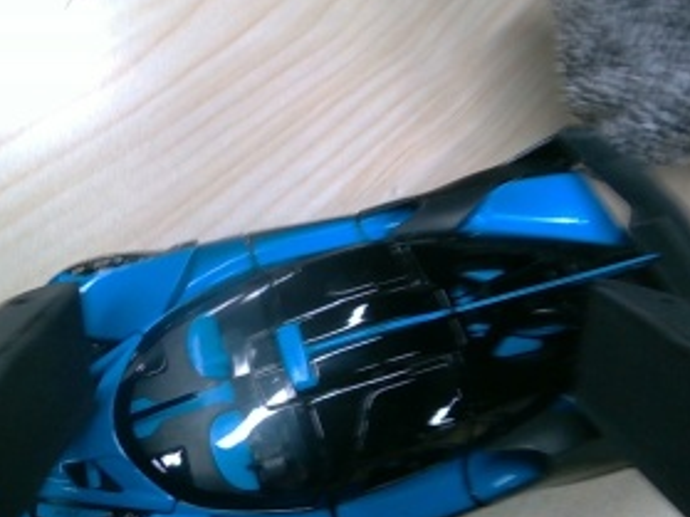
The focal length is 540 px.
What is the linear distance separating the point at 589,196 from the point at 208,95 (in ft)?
0.34

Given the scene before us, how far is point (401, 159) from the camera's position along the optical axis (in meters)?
0.16

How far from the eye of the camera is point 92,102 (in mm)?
148

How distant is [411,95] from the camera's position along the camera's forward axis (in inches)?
6.74

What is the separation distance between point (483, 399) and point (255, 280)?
0.05 m

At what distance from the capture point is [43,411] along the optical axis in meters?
0.07

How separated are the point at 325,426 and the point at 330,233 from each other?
4.1cm

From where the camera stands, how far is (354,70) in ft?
0.56

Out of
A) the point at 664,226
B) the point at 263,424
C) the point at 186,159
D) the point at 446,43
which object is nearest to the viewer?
the point at 263,424

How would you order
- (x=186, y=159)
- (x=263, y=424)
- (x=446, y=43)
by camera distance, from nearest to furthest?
1. (x=263, y=424)
2. (x=186, y=159)
3. (x=446, y=43)

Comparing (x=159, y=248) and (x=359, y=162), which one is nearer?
(x=159, y=248)

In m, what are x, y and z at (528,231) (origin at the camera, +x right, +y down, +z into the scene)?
(0.038, -0.006, 0.118)

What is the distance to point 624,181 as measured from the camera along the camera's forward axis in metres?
0.12

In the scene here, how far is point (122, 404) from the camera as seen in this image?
0.283 ft

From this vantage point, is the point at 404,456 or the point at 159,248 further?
the point at 159,248

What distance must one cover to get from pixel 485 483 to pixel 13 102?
0.503ft

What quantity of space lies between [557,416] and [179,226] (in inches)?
3.73

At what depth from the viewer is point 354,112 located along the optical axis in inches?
6.45

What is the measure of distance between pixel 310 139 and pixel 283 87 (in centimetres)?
2.1

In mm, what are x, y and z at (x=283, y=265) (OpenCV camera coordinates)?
(-12, 1, 105)

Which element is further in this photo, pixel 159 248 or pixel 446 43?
pixel 446 43

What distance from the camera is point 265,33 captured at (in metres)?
0.17

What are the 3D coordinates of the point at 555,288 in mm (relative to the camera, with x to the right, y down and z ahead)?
(38, 6, 104)
